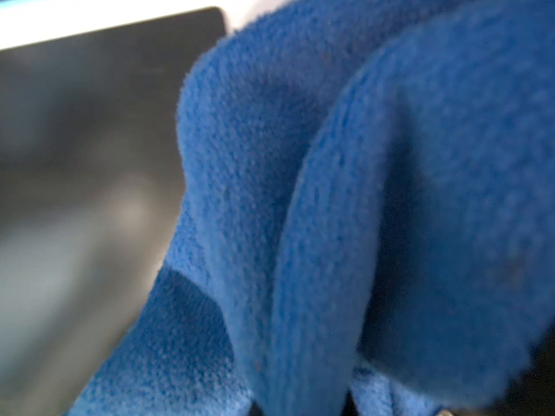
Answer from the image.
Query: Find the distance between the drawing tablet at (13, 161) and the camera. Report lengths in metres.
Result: Approximately 0.104 m.
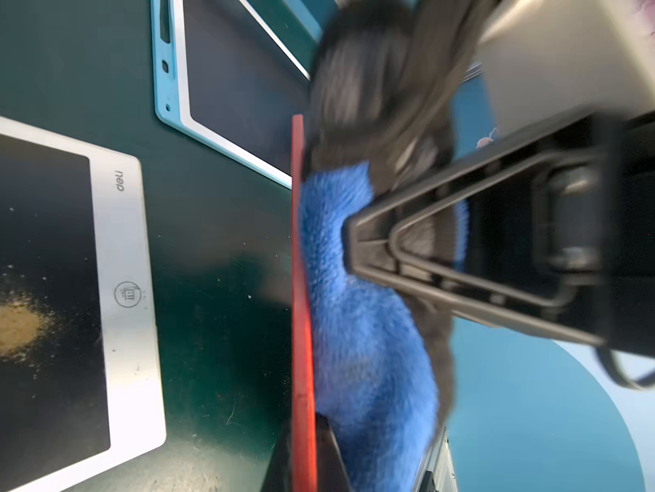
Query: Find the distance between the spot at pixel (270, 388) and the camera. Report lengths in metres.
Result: Approximately 0.213 m.
